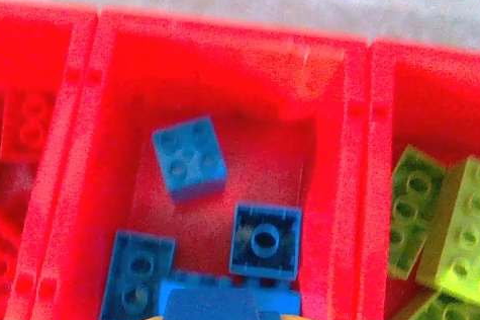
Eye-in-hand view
[request] Is the blue lego @ (265, 251) wider than 1.5 cm across? (Y/N)
[reply] Y
[request] Horizontal direction for moving the blue lego @ (265, 251) to the long lime-green studded brick @ (473, 231)? (left/right)
[reply] right
[request] The blue brick @ (188, 150) stays put; if you carried the blue lego @ (265, 251) there, would you move it right or left across the image?
[reply] left
[request] The blue lego @ (265, 251) won't move. To reach it, does the blue brick @ (188, 150) go up or down in the image?
[reply] down
[request] To land on the long lime-green studded brick @ (473, 231), should the blue brick @ (188, 150) move up or down on screen?
[reply] down
